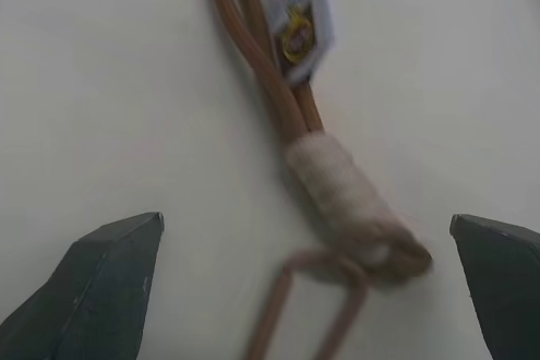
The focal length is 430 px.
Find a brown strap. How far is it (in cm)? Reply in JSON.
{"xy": [310, 260], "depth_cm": 10.5}
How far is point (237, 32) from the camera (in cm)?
12.1
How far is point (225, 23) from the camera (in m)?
0.12
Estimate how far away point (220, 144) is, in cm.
11.3
